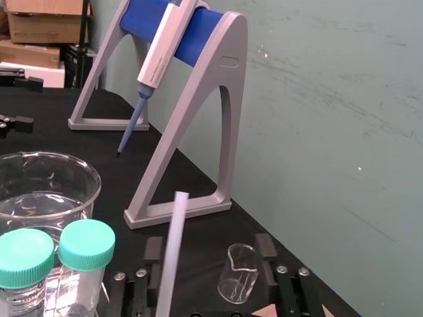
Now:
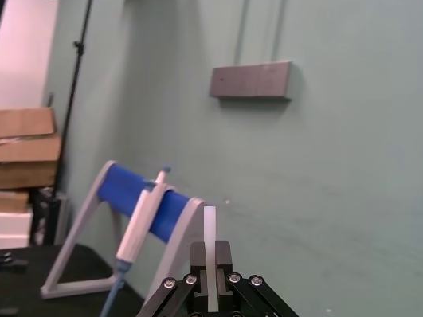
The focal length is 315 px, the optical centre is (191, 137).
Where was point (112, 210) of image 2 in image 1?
[138, 50]
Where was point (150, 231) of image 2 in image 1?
[175, 55]
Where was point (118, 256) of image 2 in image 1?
[139, 79]
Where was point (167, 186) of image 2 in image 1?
[198, 2]
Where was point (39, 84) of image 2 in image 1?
out of view
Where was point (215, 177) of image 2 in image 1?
[255, 27]
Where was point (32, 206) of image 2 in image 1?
[64, 63]
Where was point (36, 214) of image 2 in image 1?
[68, 71]
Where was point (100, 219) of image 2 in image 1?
[131, 77]
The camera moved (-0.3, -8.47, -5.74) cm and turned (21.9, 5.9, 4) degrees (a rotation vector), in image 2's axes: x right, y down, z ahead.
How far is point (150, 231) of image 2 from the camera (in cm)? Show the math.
Match in image 1: (175, 55)
Lens distortion: small
With the camera's turn undone = (175, 55) rotated by (-21.9, -5.9, -4) degrees = (141, 180)
Shift in y = 180 - 231 = -51 px
Pixels from centre = 180 - 137 = 43 px
Depth = (focal length * move down - pixels from centre * move ahead) / shift = (315 * (-8.47) - 43 * (-5.74)) / (-51) = (-2668.05 - (-246.82)) / (-51) = -2421.23 / (-51) = 47.5 cm
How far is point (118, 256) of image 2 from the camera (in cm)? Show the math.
Match in image 1: (139, 79)
Lens distortion: small
With the camera's turn undone = (139, 79) rotated by (-21.9, -5.9, -4) degrees = (104, 206)
Shift in y = 206 - 256 = -50 px
Pixels from centre = 206 - 137 = 69 px
Depth = (focal length * move down - pixels from centre * move ahead) / shift = (315 * (-8.47) - 69 * (-5.74)) / (-50) = (-2668.05 - (-396.06)) / (-50) = -2271.99 / (-50) = 45.4 cm
